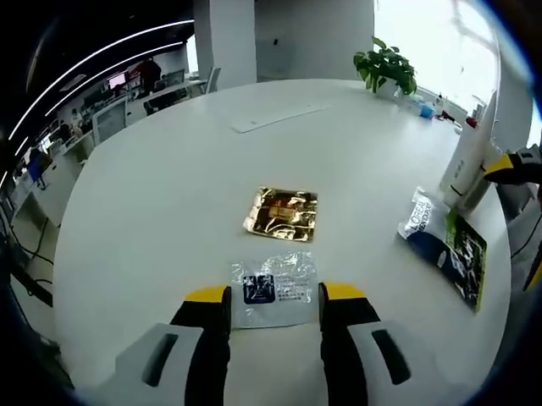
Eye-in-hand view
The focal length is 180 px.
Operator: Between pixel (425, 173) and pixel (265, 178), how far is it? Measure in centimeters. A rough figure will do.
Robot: Going straight from pixel (265, 178) to pixel (425, 173) covers 27cm.
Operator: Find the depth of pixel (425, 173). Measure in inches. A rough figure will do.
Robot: Pixel (425, 173) has a depth from the camera of 9in.
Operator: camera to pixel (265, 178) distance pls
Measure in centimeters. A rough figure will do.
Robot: From the lens, pixel (265, 178) is about 21cm away.
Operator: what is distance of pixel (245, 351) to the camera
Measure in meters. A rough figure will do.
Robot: Pixel (245, 351) has a depth from the camera of 0.09m.
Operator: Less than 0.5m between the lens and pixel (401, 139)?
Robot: yes
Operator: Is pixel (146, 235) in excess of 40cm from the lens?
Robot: no
